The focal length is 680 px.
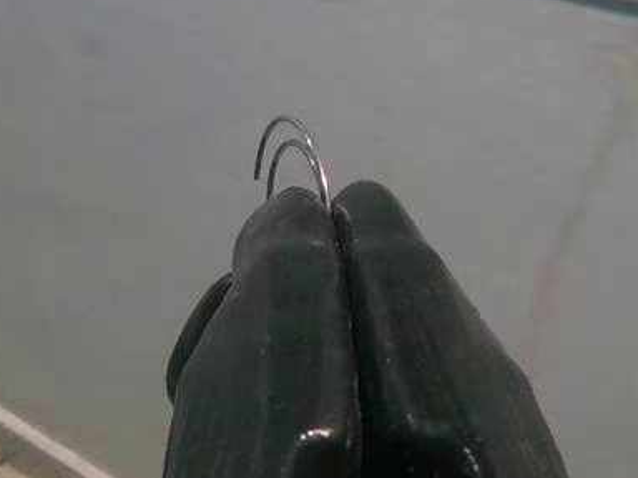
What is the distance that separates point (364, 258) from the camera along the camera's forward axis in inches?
2.96

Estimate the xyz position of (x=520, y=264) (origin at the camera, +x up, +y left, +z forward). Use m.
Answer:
(-0.019, -0.161, 0.565)

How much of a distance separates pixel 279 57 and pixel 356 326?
1.745 ft

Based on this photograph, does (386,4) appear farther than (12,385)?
No

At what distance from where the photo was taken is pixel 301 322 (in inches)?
2.58

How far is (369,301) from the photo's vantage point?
0.07 meters

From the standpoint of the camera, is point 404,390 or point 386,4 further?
point 386,4

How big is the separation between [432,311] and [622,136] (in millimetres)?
481

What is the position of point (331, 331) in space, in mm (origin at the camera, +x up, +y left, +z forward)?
(-9, -1, 66)

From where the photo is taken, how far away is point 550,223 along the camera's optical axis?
541 millimetres

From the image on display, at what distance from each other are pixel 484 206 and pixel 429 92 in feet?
0.34

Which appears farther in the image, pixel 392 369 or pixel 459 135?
pixel 459 135

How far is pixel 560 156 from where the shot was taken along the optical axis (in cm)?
51.8

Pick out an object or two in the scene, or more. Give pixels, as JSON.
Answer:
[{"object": "key ring", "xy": [294, 156]}]

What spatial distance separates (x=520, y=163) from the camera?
0.53 m

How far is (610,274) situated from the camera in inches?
21.26

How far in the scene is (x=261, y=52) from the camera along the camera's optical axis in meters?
0.58

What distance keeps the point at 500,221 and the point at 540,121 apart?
0.286ft
